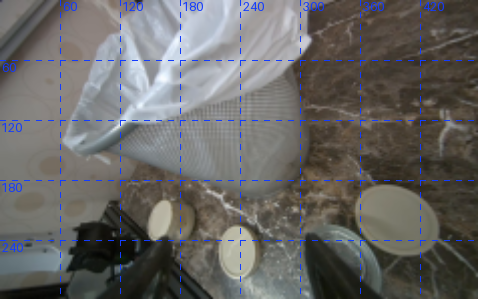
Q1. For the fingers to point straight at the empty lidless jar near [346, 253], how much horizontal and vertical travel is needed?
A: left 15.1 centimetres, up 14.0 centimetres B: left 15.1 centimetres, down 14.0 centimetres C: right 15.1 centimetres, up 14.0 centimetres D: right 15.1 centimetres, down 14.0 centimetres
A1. D

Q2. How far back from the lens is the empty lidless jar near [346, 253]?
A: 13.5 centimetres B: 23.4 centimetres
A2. B

